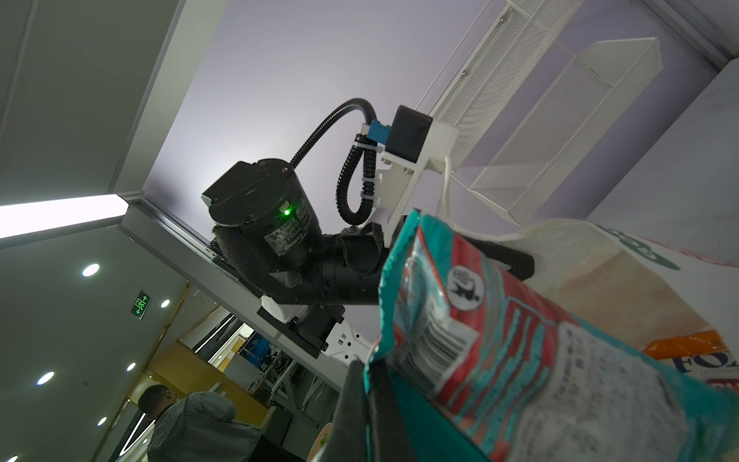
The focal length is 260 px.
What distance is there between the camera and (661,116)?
538 millimetres

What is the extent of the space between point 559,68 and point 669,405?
663mm

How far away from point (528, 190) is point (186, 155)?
806mm

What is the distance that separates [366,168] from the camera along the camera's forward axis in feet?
0.651

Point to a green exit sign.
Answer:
[141, 304]

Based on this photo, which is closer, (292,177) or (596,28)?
(292,177)

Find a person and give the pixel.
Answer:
(191, 424)

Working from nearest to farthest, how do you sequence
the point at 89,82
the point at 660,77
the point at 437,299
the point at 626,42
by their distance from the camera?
1. the point at 437,299
2. the point at 626,42
3. the point at 660,77
4. the point at 89,82

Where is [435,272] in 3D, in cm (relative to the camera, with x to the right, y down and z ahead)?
(2.1, 1.4, 7.7)

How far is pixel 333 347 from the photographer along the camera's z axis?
16.61 inches

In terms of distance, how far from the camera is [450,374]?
0.078 metres

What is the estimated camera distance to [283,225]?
0.158 metres

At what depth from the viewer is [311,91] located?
2.023 feet

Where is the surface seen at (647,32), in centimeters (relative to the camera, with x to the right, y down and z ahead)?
(57.7, -36.3, 52.8)

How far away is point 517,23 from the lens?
0.521m

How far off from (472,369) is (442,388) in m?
0.011

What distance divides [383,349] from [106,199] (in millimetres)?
802

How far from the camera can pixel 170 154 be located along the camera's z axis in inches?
27.33

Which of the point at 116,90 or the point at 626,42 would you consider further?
the point at 116,90
